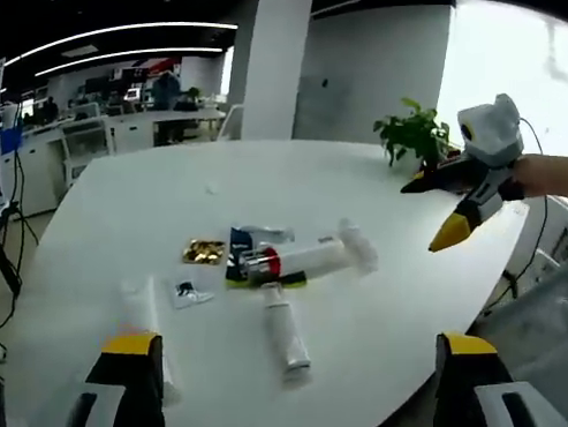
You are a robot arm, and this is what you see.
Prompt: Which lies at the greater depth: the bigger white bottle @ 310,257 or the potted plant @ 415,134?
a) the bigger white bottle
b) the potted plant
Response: b

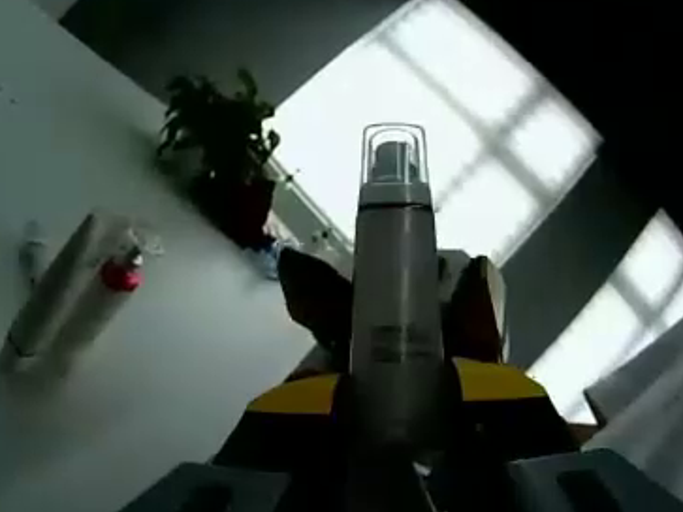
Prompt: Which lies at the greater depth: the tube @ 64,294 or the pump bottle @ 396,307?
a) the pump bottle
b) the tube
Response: b

